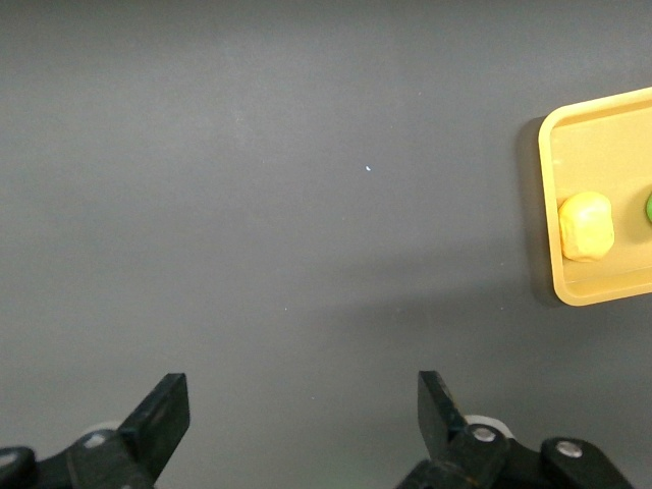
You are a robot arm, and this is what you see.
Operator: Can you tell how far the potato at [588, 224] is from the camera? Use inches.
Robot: 19.1
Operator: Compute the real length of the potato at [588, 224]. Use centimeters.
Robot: 8.7
